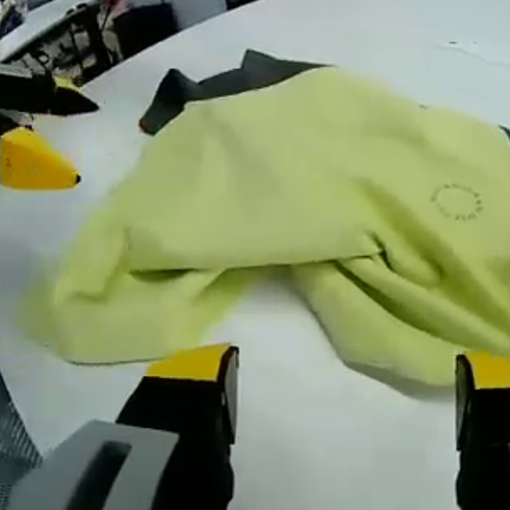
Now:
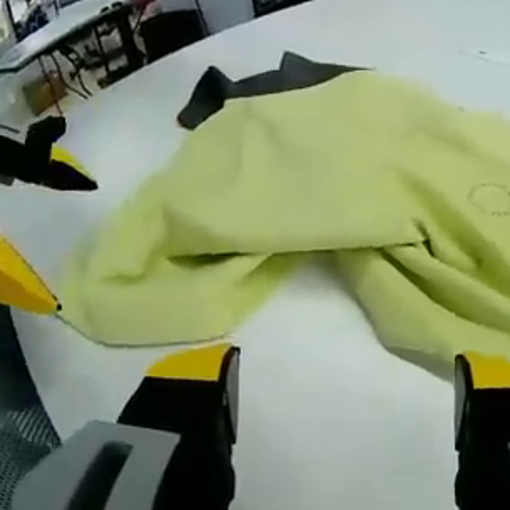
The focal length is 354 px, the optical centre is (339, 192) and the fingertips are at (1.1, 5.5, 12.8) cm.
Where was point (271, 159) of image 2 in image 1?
[230, 166]
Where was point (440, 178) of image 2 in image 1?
[399, 181]
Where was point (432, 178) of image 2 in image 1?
[390, 182]
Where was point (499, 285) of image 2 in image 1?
[460, 296]
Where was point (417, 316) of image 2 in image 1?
[375, 331]
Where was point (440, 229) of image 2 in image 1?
[399, 238]
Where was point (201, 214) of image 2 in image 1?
[160, 227]
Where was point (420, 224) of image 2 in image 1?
[375, 235]
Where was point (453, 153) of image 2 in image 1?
[414, 153]
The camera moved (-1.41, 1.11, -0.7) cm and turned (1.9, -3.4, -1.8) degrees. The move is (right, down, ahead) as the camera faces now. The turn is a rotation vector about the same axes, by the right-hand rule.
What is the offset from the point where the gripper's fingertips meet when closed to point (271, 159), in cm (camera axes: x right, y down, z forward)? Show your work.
In image 1: (230, 166)
Lens distortion: too large to triangulate
Depth ≈ 23.3 cm
Right of the camera = (x - centre x) · depth / focal length = (271 - 339) · 23.3 / 354 = -4.5 cm
Down from the camera = (y - centre y) · depth / focal length = (159 - 192) · 23.3 / 354 = -2.2 cm
From the fingertips = (right, down, depth) - fingertips = (-4.5, -2.2, 23.3) - (1.1, 5.5, 12.8) = (-5.6, -7.7, 10.5) cm
Would closing now pinch that exact spot? no
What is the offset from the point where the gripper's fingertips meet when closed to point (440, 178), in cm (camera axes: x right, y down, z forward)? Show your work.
In image 1: (399, 181)
Lens distortion: too large to triangulate
Depth ≈ 23.6 cm
Right of the camera ≈ 7.0 cm
Down from the camera ≈ -1.0 cm
From the fingertips = (right, down, depth) - fingertips = (7.0, -1.0, 23.6) - (1.1, 5.5, 12.8) = (5.9, -6.5, 10.8) cm
Would closing now pinch that exact spot? no
